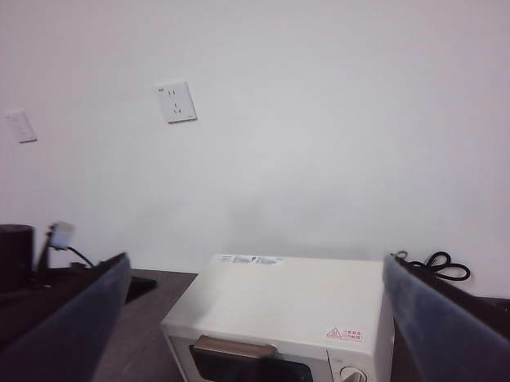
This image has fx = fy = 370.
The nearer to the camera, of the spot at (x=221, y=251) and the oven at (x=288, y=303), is the oven at (x=288, y=303).
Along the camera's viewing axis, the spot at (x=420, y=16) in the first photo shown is 63 centimeters out.
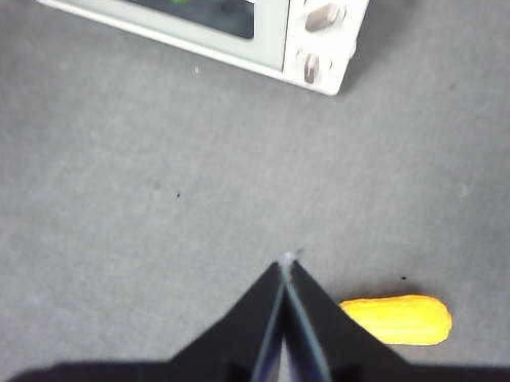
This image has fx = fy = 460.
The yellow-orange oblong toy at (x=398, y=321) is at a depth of 42 centimeters.
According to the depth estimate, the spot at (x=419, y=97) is 54 centimeters from the camera.
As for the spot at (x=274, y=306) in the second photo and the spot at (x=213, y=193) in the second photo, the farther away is the spot at (x=213, y=193) in the second photo.
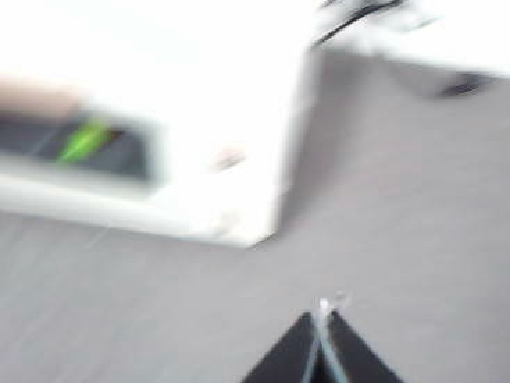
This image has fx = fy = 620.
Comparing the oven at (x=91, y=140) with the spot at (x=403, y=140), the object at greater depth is the spot at (x=403, y=140).
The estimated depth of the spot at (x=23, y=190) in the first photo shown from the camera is 124 centimeters.
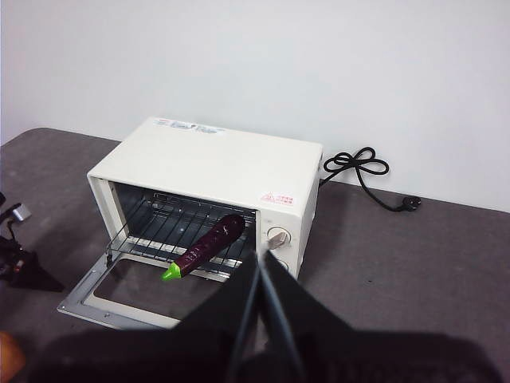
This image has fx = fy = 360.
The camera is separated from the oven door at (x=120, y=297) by 64 centimeters.
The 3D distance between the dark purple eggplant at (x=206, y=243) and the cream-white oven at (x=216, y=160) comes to 15 centimeters.
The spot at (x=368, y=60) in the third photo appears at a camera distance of 84 centimeters.
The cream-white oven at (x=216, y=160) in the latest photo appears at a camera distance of 62 centimeters.
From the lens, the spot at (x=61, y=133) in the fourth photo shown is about 107 centimeters away.
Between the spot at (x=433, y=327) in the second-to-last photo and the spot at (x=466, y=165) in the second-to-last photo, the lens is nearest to the spot at (x=433, y=327) in the second-to-last photo.
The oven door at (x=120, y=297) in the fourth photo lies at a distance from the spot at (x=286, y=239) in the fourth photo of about 32 centimeters.
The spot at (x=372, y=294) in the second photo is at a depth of 46 centimeters.
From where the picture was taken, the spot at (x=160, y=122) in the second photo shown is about 52 centimeters away.
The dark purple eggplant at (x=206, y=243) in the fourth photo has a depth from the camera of 59 centimeters.
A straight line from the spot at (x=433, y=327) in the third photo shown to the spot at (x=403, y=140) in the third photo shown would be 25 centimeters long.
